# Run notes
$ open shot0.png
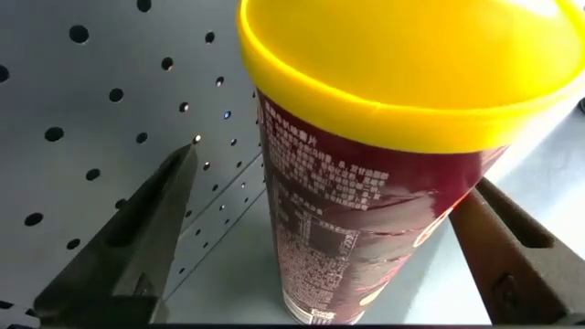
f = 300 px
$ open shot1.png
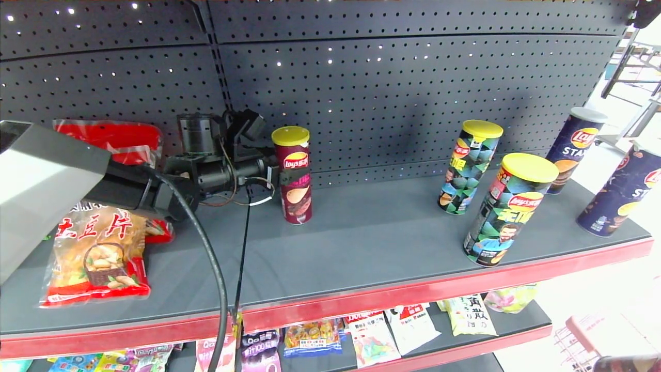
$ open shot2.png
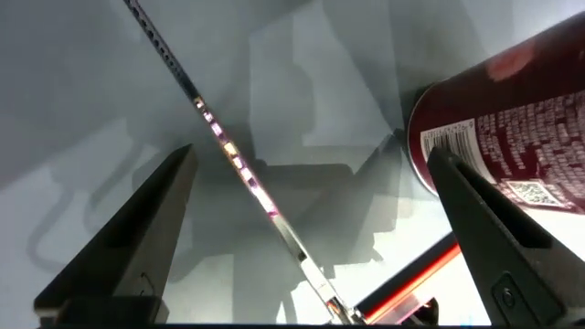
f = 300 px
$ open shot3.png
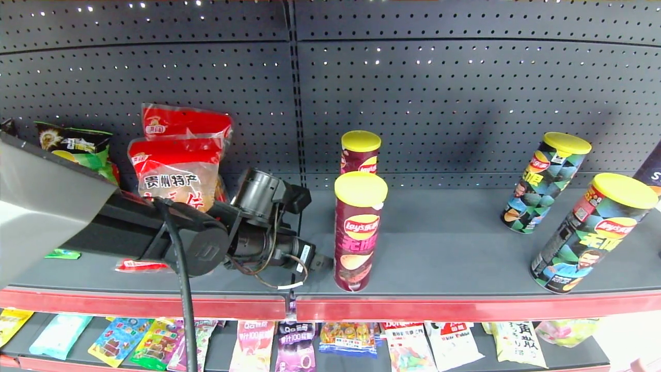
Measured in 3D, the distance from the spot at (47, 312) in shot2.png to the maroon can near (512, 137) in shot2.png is 5.2 in.
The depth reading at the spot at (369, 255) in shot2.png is 6.1 in.
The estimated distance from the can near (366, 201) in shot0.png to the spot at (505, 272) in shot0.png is 1.9 in.
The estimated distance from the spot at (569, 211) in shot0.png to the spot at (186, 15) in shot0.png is 13.3 in.
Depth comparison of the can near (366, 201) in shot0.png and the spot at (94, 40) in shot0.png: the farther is the spot at (94, 40) in shot0.png.
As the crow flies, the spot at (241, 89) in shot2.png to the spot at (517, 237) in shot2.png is 5.0 in.
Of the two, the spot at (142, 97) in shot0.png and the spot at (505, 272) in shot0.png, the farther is the spot at (142, 97) in shot0.png.
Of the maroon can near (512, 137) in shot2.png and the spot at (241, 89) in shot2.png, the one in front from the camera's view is the maroon can near (512, 137) in shot2.png.
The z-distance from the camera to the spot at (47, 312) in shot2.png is 2.5 in.
